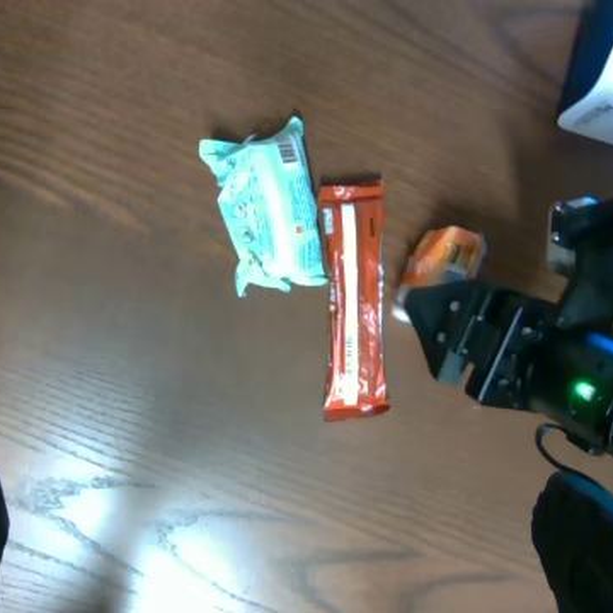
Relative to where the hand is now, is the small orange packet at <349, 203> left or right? right
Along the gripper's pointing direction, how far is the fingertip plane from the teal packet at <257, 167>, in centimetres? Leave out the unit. 31.8
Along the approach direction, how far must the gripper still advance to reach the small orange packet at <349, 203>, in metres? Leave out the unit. 0.333
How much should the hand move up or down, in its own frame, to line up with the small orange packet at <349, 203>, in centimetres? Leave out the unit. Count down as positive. 4.0
